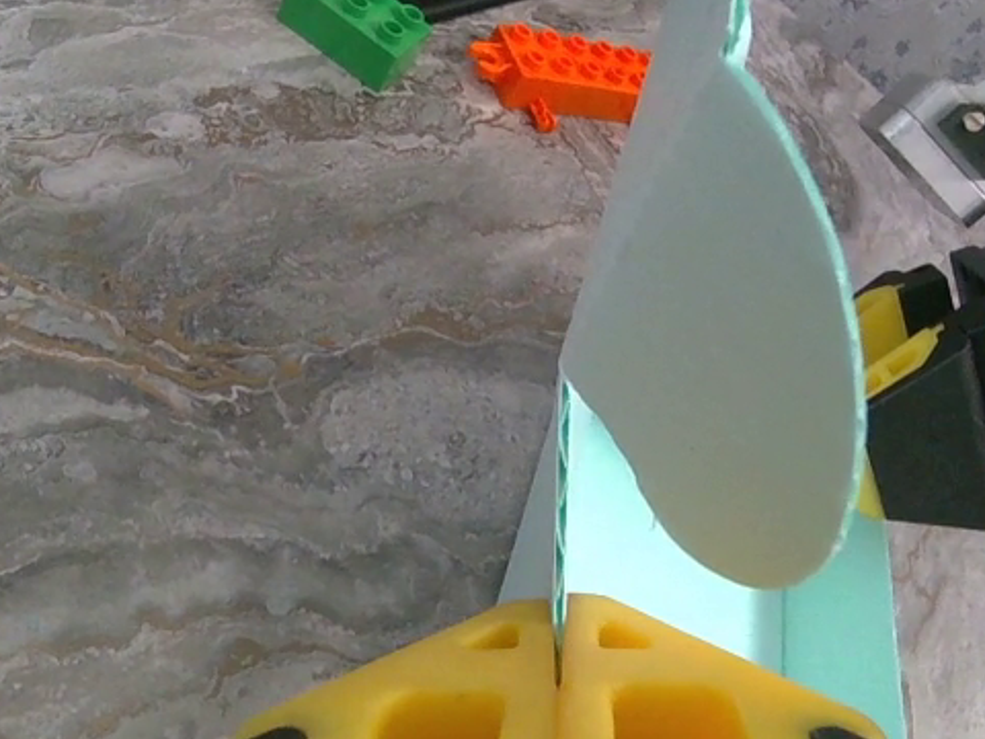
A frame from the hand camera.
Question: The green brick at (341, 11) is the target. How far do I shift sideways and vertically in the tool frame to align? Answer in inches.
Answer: Move the gripper 3.1 inches left and 2.2 inches up.

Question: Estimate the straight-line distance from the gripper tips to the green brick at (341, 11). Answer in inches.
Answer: Around 10.7 inches to the green brick at (341, 11).

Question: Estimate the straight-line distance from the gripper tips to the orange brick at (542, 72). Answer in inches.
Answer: Around 11.6 inches to the orange brick at (542, 72).

